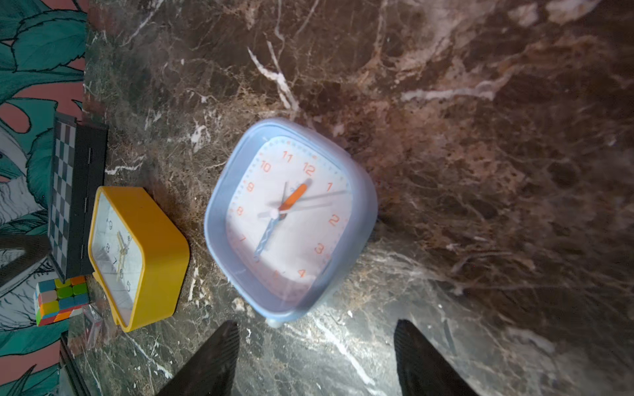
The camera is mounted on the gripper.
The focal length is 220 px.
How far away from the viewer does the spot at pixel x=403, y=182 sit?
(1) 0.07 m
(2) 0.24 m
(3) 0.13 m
(3)
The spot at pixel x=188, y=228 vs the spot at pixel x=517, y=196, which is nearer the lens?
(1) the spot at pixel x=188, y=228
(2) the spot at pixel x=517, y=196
(2)
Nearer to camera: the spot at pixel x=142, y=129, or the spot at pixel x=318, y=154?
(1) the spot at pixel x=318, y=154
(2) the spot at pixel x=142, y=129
(1)
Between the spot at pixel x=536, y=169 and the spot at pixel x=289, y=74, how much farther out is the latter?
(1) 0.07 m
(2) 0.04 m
(1)
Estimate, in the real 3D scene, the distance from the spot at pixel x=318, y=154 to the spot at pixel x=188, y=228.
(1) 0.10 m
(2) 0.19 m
(2)
